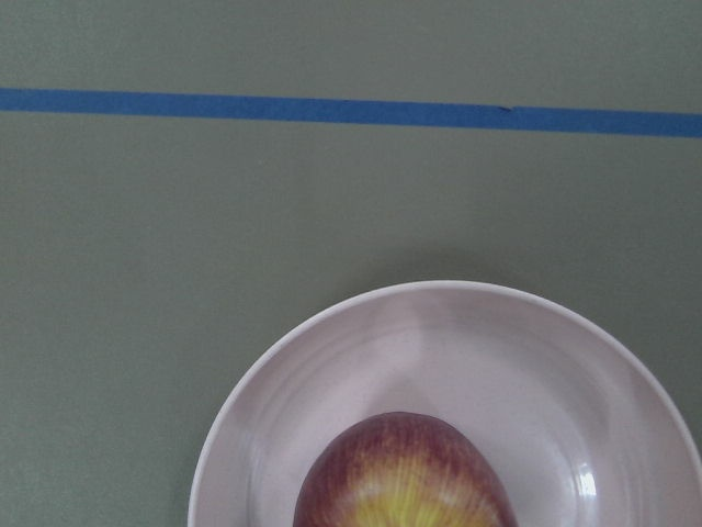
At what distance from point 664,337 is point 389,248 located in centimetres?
11.9

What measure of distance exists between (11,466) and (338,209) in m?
0.185

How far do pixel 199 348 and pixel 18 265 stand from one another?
8.8 cm

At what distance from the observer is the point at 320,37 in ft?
0.695

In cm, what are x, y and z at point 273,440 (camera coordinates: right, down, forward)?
(-3.2, 7.2, 21.0)

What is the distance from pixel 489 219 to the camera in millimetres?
212

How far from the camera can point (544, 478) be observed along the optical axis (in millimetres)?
204

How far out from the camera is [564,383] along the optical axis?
0.201 m

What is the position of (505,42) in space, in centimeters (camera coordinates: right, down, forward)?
(6.3, -9.2, 20.9)

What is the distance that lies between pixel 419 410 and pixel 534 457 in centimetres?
5.0

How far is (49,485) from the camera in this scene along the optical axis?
22.5 centimetres

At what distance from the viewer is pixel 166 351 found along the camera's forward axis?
0.220m

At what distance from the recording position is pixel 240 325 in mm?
218

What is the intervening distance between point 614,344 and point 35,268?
0.240 metres

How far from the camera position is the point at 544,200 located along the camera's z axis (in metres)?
0.210

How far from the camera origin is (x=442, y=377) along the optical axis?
0.207 meters

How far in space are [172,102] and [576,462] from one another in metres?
0.222

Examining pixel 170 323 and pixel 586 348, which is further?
pixel 170 323

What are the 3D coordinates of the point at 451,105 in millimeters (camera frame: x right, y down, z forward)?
(41, -66, 210)
